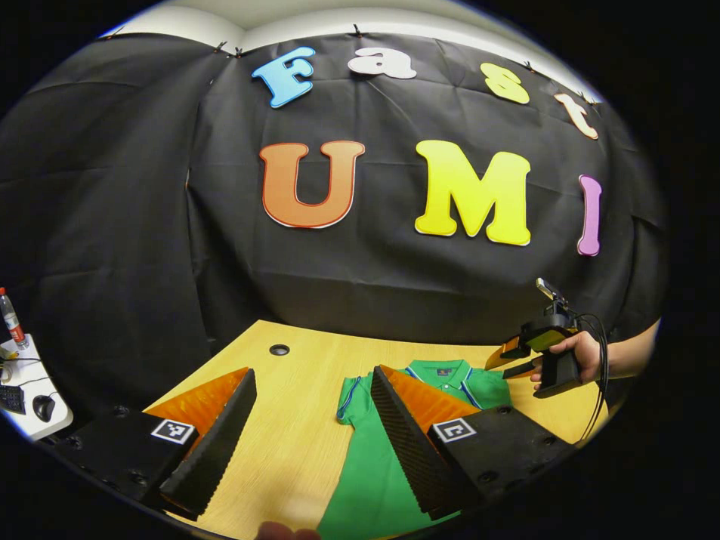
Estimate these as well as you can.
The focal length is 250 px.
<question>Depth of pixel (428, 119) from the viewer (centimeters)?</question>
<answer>Approximately 55.2cm</answer>
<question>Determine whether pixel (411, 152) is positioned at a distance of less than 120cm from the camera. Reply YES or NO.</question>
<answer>YES</answer>
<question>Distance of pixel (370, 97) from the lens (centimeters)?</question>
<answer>Approximately 54.7cm</answer>
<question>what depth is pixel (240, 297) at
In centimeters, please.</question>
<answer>Approximately 70.9cm</answer>
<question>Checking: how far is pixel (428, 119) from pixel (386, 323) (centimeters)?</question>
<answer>Approximately 69.2cm</answer>
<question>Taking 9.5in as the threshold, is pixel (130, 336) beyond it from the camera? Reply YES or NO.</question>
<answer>YES</answer>
